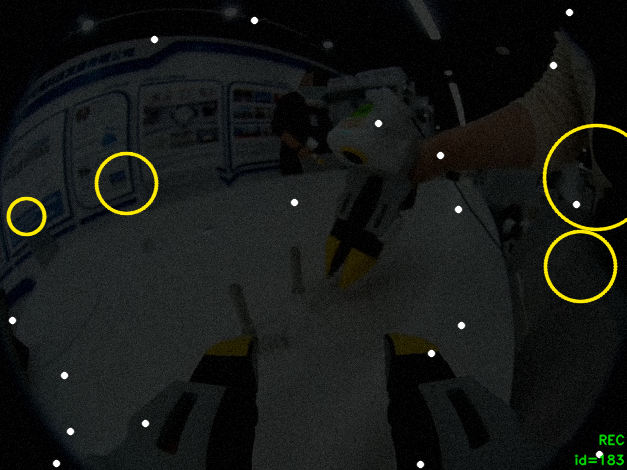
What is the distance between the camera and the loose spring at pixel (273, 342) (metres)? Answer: 0.178
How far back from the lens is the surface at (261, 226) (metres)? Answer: 0.460
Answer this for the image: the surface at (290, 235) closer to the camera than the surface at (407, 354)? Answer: nope
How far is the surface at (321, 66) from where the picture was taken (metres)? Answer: 2.521
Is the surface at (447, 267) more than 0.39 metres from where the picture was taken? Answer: nope
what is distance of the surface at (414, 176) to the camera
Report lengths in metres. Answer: 0.192
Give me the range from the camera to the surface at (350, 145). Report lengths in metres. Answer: 0.164
